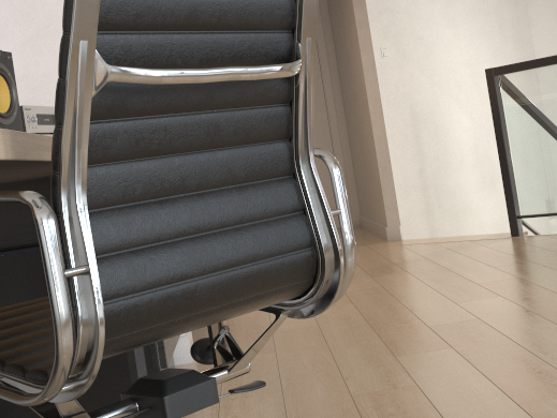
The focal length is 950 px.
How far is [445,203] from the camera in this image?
6.81 meters

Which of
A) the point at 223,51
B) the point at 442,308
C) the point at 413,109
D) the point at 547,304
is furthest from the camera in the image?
the point at 413,109

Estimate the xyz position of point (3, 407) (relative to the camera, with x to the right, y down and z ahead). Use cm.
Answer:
(-71, 51, 251)

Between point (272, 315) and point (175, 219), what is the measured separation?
283 centimetres

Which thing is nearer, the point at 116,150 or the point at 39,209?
the point at 39,209

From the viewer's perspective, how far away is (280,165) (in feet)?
4.92

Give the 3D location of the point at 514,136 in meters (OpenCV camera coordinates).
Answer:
(1.38, -0.42, 5.54)

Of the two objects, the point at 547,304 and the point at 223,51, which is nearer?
the point at 223,51

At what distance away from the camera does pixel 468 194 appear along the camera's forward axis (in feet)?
23.1

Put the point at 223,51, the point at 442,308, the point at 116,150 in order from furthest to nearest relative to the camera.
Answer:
the point at 442,308
the point at 223,51
the point at 116,150

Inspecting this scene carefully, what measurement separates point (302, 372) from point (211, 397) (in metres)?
1.51

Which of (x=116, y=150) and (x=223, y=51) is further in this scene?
(x=223, y=51)

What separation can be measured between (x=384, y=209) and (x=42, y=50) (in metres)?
3.57

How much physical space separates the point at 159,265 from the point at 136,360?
1284 mm

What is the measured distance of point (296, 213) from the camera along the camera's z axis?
59.7 inches

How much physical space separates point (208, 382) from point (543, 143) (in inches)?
170

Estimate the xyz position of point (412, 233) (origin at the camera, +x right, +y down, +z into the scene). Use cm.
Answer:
(91, 16, 649)

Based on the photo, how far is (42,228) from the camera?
3.75 feet

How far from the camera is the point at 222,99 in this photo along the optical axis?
138cm

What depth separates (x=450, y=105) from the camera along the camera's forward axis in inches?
274

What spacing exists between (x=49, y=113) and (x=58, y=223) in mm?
1785

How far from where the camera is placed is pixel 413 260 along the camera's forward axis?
205 inches

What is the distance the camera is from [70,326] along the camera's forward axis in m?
1.16
